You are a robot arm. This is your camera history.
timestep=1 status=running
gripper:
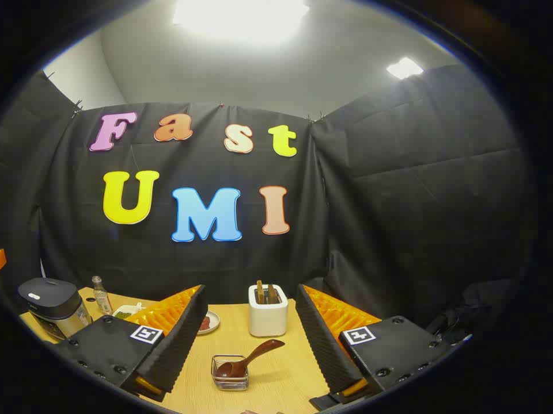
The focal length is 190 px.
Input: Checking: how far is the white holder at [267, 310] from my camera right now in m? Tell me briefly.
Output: About 0.47 m.
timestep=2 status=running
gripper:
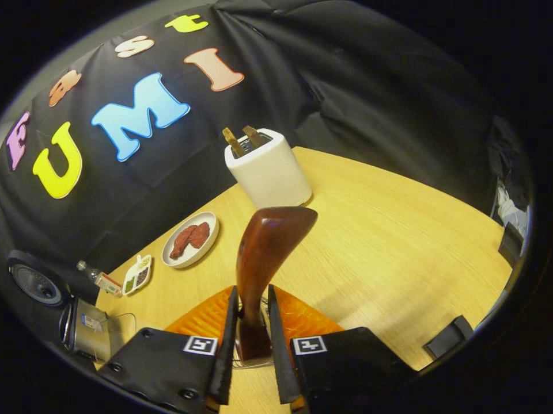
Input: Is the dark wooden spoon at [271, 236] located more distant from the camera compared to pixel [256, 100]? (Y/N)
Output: N
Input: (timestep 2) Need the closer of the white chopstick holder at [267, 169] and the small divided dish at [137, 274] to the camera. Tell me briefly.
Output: The nearer one is the white chopstick holder.
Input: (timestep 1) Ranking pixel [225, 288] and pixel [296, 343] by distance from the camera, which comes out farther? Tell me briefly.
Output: My answer is pixel [225, 288].
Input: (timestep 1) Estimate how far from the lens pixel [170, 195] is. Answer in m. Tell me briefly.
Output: It's about 0.87 m away.
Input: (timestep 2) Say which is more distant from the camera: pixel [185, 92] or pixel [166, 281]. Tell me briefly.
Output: It would be pixel [185, 92].
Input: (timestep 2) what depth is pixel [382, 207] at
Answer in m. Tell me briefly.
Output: The camera is 0.27 m from pixel [382, 207].
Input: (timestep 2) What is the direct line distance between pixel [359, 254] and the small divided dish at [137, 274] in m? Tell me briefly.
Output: roughly 0.62 m
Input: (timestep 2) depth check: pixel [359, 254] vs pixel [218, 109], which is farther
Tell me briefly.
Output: Pixel [218, 109] is deeper.
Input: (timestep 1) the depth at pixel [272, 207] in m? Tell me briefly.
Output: I'd estimate 1.11 m.
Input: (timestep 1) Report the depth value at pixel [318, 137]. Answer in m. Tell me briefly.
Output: Somewhere near 1.34 m.
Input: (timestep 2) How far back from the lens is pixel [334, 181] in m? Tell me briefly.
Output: 0.38 m or so.
